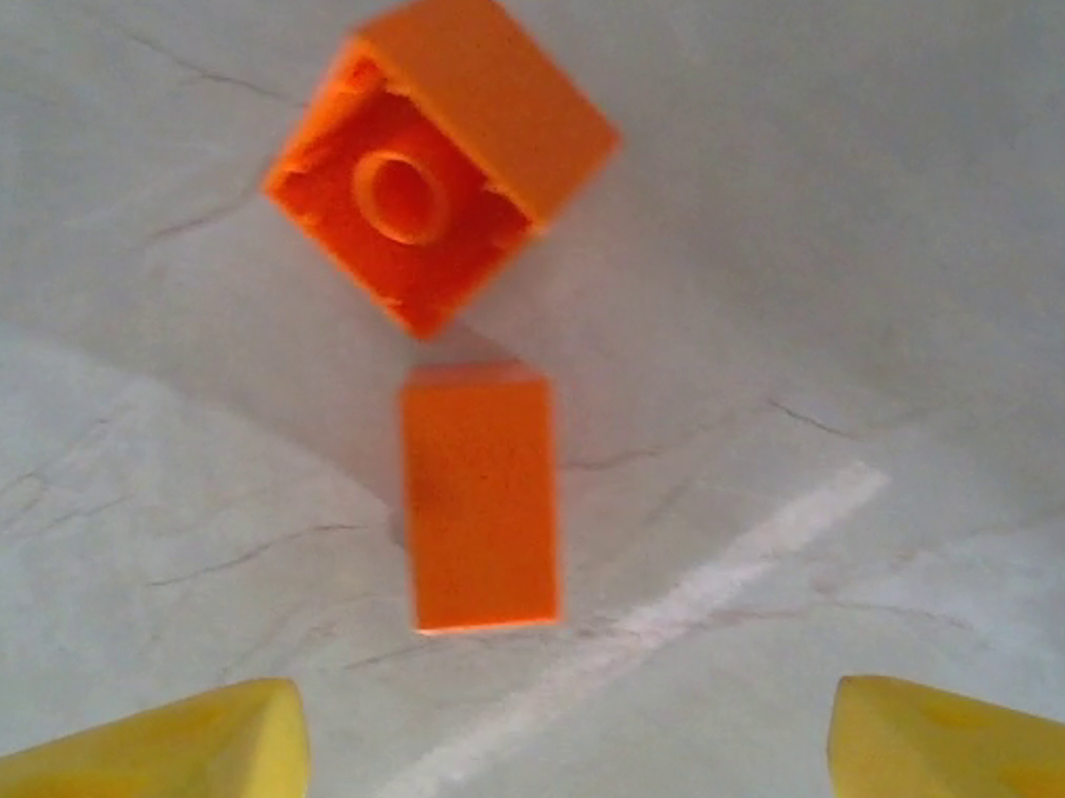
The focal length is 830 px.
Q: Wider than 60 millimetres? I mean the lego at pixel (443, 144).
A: No
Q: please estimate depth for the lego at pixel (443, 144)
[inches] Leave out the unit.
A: 4.2
